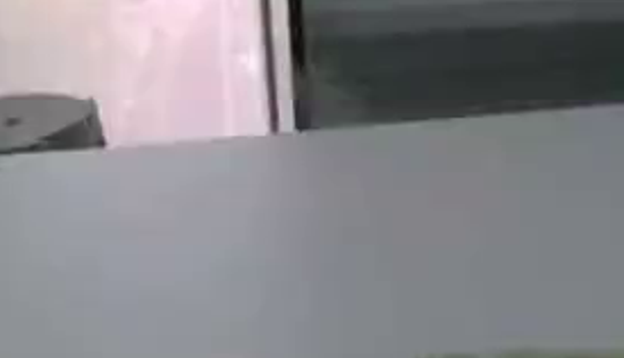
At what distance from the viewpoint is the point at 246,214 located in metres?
0.330

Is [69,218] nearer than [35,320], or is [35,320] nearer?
[35,320]

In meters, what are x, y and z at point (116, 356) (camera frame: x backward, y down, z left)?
(-0.246, 0.058, 0.063)

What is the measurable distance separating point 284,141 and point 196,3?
1.110 metres

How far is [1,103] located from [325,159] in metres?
1.186

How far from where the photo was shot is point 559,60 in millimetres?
1348

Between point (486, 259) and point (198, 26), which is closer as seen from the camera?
point (486, 259)

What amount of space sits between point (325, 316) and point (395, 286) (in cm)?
3.0

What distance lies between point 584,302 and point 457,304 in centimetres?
4.5

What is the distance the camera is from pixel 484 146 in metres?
0.383

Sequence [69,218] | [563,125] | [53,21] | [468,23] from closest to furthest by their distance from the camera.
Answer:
[69,218], [563,125], [468,23], [53,21]

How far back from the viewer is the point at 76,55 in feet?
4.882

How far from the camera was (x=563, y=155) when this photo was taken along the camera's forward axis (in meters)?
0.370

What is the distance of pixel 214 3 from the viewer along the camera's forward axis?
1.448 m

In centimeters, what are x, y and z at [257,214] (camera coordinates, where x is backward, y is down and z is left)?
(-33.0, 1.5, 2.3)

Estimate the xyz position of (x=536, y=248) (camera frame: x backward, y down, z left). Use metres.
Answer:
(-0.292, 0.027, -0.089)

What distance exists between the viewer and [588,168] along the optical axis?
35.3cm

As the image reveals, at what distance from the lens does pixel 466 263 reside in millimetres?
284

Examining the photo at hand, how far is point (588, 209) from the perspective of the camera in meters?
0.318

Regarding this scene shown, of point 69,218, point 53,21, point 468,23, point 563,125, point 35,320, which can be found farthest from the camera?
point 53,21

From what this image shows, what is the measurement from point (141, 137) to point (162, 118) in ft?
0.187

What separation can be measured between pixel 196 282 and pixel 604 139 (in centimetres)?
23.0

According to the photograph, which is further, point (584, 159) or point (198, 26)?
point (198, 26)
